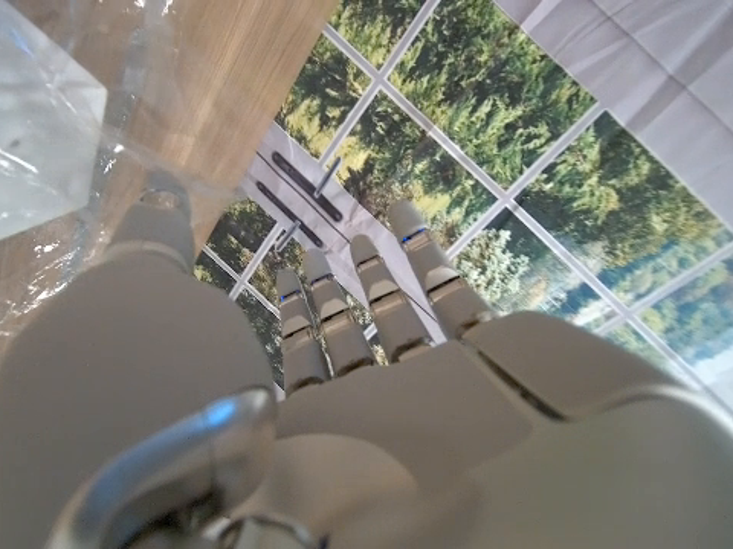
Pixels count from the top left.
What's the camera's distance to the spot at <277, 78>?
It's about 369 mm away.

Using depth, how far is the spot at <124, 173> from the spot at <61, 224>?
I get 54 mm.

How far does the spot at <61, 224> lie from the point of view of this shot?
The spot at <61, 224> sits about 200 mm away.

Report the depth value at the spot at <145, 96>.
The camera is 201 mm from the spot at <145, 96>.

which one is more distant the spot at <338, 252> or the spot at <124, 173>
The spot at <338, 252>.

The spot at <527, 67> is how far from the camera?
It's 392 mm away.

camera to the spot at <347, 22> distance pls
396 mm, roughly.

